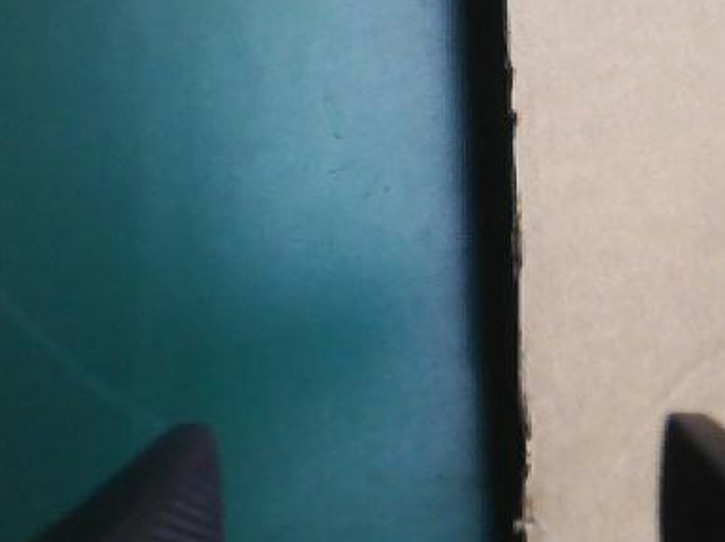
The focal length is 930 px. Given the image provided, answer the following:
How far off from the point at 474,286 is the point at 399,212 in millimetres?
22

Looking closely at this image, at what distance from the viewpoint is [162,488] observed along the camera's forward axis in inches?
3.93

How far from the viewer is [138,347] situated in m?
0.181

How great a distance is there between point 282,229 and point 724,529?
0.358 feet

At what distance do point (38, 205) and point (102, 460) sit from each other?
0.049m

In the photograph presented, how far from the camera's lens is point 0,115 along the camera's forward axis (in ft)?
0.570

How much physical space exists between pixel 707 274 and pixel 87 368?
0.424ft

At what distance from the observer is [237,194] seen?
18.3cm

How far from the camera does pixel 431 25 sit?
0.185m

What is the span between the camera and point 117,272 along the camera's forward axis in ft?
0.588

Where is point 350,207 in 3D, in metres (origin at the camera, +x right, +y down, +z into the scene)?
(-0.002, -0.013, 0.186)

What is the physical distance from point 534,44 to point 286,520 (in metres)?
0.109

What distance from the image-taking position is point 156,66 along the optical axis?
0.178m

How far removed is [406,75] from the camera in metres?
0.185

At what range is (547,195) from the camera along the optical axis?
0.192 m

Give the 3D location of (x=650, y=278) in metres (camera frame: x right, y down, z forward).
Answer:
(0.062, 0.002, 0.197)

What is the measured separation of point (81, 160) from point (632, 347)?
118 millimetres

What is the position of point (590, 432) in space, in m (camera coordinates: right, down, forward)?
(0.049, 0.035, 0.197)
